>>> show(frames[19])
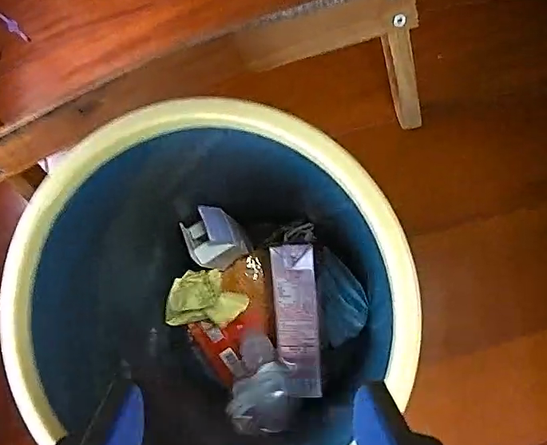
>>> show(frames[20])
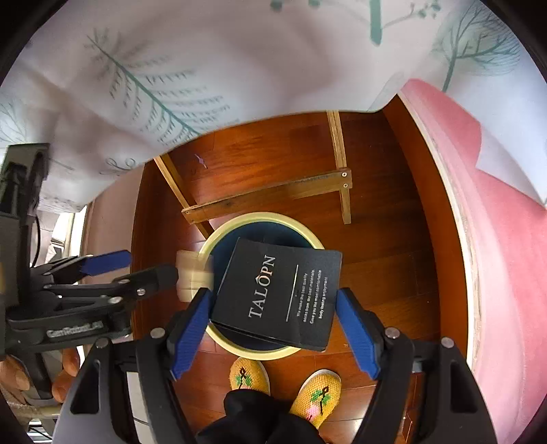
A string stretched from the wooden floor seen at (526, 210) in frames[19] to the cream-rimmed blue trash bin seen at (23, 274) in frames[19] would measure 0.43 metres.
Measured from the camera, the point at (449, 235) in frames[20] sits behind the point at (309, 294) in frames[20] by 0.14 metres.
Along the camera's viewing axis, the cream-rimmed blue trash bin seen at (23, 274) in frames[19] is 0.26 metres out.
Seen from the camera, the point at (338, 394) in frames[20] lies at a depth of 0.39 metres.
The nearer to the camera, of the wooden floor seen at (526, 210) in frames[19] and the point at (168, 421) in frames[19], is the point at (168, 421) in frames[19].
